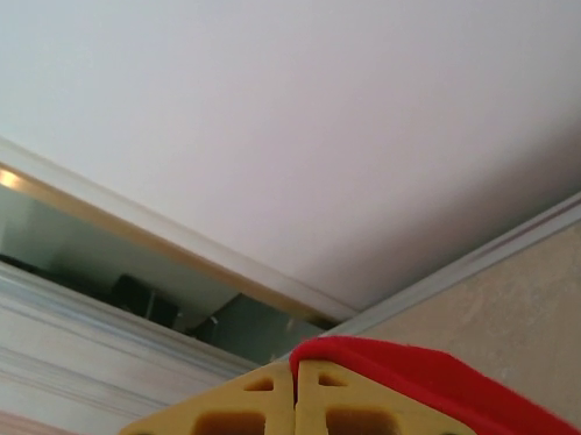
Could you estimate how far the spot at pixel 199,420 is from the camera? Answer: 6.9 cm
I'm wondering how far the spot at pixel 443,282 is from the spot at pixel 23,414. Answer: 78.7 cm
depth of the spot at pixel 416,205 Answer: 72.3 cm
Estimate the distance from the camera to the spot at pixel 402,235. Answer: 78.2 cm
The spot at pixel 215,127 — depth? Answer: 66.6 cm
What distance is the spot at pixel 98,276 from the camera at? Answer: 387.5 cm
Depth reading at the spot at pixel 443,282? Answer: 72.5 cm
